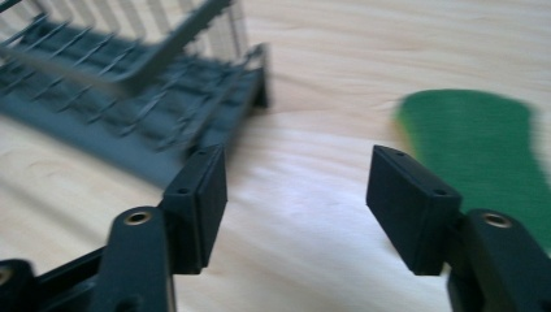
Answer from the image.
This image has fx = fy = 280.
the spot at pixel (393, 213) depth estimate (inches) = 3.6
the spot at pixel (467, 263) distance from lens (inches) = 2.7
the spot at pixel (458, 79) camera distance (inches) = 8.7
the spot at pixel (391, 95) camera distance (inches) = 8.5
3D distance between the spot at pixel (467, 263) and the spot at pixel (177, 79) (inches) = 7.7
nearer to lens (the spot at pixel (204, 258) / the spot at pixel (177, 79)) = spot at pixel (204, 258)
